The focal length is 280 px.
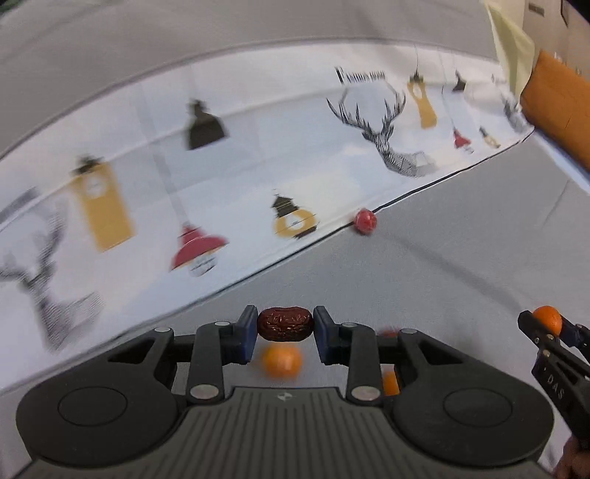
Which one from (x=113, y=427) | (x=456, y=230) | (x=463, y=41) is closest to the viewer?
(x=113, y=427)

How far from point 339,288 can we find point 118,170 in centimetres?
31.6

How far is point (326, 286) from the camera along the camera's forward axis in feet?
1.04

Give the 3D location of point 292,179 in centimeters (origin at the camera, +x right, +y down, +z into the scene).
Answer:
(0.8, -9.9, 40.2)

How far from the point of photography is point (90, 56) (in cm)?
21.2

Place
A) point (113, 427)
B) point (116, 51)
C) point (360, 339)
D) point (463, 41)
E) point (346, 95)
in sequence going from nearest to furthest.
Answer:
1. point (113, 427)
2. point (360, 339)
3. point (116, 51)
4. point (346, 95)
5. point (463, 41)

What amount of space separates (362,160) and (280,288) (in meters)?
0.27

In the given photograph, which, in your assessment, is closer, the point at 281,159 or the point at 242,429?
the point at 242,429

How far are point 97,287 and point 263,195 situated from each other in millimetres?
270

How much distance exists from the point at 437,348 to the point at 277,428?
6.2cm

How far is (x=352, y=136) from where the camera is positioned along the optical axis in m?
0.43

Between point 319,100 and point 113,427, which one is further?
point 319,100

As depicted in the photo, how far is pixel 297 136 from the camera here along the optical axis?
0.39 meters

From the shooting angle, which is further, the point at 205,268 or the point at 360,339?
the point at 205,268

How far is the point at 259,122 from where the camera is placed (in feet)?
1.18

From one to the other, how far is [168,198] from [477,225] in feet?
1.54

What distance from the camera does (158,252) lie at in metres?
0.34

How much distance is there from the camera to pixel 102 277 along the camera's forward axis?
1.017 feet

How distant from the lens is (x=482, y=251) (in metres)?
0.33

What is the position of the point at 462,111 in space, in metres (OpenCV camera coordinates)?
(0.442, -0.339, 0.527)

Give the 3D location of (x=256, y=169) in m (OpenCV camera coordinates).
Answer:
(-0.045, -0.109, 0.381)

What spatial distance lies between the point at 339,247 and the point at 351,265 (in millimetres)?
32

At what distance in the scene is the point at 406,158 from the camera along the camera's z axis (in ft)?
1.51
